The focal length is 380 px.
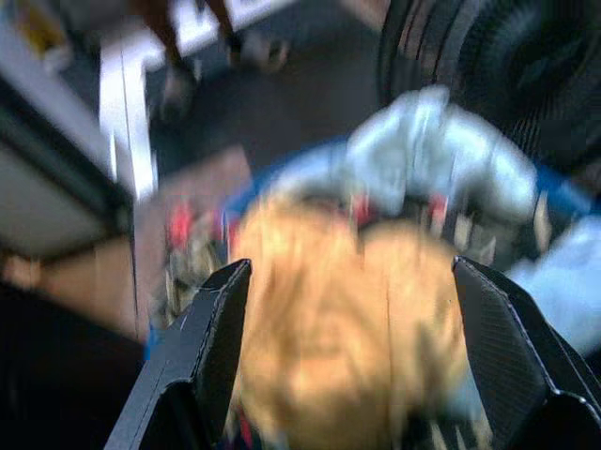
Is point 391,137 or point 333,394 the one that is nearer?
point 333,394

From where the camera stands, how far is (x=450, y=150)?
0.286m

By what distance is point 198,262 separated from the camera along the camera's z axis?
0.265 meters

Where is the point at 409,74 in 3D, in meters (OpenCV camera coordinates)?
(0.101, -0.148, 0.374)

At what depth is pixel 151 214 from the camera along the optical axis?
3.557 ft

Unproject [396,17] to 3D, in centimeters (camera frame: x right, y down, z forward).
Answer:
(8.2, -18.9, 34.6)

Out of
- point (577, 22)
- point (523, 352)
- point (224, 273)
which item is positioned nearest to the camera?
point (523, 352)

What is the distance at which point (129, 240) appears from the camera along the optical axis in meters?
1.060

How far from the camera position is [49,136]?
0.912 meters

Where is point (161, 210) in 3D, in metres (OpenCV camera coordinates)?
(-0.406, -0.044, 1.080)

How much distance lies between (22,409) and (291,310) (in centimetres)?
22.1

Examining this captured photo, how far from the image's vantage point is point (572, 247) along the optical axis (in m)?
0.221

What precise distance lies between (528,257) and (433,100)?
0.135m

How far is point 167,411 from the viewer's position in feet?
0.218

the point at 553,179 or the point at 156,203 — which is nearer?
the point at 553,179

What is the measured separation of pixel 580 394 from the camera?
2.55 inches

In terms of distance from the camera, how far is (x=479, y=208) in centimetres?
27.4

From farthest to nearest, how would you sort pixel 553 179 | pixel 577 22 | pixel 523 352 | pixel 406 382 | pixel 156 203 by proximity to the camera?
pixel 156 203
pixel 577 22
pixel 553 179
pixel 406 382
pixel 523 352

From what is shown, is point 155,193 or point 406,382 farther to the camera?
point 155,193

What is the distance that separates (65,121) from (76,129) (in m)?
0.040

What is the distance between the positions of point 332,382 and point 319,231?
8.3 cm

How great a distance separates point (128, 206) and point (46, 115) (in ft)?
1.013

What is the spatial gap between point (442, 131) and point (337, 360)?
187 millimetres
